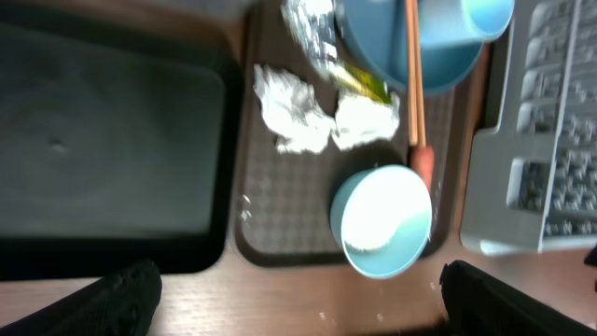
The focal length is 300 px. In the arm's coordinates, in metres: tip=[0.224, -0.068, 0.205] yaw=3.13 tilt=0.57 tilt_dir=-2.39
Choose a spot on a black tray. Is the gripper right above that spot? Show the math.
Black tray: at (121, 98)
Going straight down, the gripper lands at: (205, 189)
Offset right in the image ~ -0.067 m
Offset up in the image ~ 0.080 m
Image right, in the arm's axes = (cos(yaw), sin(yaw)) = (cos(3.13), sin(3.13)) = (-1.000, 0.012)
Image up, in the arm's axes = (-sin(yaw), cos(yaw)) = (-0.012, -1.000)
Move = offset right * image right + offset up * image up = -0.067 * (-1.000, 0.012) + 0.080 * (-0.012, -1.000) = (0.066, -0.081) m
Target = tip + move = (0.224, -0.068) + (0.066, -0.081) = (0.290, -0.149) m
Length of the move = sqrt(0.066**2 + (-0.081)**2) = 0.104 m
Lined up (within 0.02 m)? 0.104 >= 0.02, so no
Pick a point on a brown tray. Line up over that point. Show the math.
Brown tray: at (286, 183)
Going straight down, the gripper lands at: (205, 189)
Offset right in the image ~ 0.082 m
Offset up in the image ~ 0.002 m
Image right, in the arm's axes = (cos(yaw), sin(yaw)) = (cos(3.13), sin(3.13)) = (-1.000, 0.012)
Image up, in the arm's axes = (-sin(yaw), cos(yaw)) = (-0.012, -1.000)
Move = offset right * image right + offset up * image up = 0.082 * (-1.000, 0.012) + 0.002 * (-0.012, -1.000) = (-0.082, -0.001) m
Target = tip + move = (0.224, -0.068) + (-0.082, -0.001) = (0.142, -0.069) m
Length of the move = sqrt((-0.082)**2 + (-0.001)**2) = 0.082 m
Lined up already (within 0.02 m)? 0.082 >= 0.02, so no
